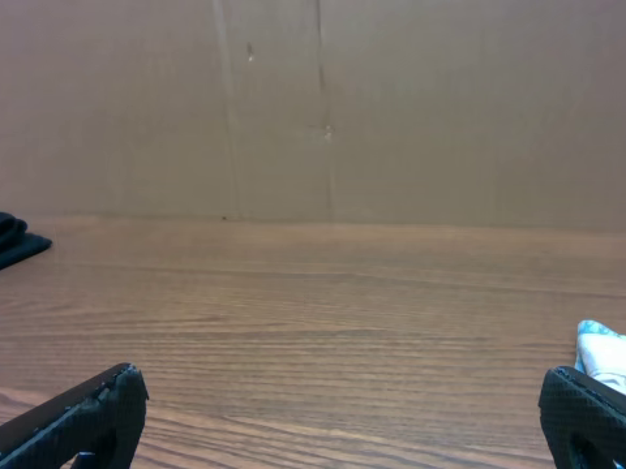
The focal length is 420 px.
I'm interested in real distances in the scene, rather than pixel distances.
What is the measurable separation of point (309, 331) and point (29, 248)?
455 millimetres

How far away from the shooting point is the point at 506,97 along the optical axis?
1.741 ft

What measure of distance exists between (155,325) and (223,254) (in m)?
0.158

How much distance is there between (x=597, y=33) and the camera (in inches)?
18.98

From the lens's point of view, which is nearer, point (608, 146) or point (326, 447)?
point (326, 447)

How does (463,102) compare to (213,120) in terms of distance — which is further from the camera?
(213,120)

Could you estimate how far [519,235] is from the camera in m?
0.570

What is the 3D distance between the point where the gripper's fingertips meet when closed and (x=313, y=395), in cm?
26.8

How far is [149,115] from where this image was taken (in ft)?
2.188

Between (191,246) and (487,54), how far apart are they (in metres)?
0.475

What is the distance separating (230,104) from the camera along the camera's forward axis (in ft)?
2.056

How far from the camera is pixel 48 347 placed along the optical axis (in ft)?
1.419

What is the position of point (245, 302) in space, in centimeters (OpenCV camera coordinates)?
(-7.3, 7.6, 47.5)

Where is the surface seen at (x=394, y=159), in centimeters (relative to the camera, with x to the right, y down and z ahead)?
(11.7, -10.7, 59.8)

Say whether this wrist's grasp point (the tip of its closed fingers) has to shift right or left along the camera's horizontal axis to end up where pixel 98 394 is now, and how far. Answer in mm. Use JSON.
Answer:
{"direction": "left", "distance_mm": 46}

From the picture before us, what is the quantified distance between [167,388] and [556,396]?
344 mm

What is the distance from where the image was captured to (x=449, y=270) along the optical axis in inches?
19.79

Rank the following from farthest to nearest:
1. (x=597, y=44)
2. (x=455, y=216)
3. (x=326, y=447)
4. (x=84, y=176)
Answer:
(x=84, y=176), (x=455, y=216), (x=597, y=44), (x=326, y=447)

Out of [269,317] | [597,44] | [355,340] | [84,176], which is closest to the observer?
[355,340]

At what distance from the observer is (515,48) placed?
50.8 cm

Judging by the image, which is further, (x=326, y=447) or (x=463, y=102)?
(x=463, y=102)

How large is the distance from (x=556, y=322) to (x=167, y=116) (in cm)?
59.2

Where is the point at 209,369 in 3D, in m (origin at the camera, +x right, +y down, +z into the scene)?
(-0.091, 0.120, 0.383)

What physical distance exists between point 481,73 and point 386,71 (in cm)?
12.3

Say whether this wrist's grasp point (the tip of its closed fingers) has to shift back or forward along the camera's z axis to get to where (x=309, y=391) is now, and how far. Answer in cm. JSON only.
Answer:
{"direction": "forward", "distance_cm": 25.3}

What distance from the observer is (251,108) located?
0.621m

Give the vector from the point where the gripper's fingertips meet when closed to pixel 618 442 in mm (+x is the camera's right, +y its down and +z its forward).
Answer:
(44, 0, -28)
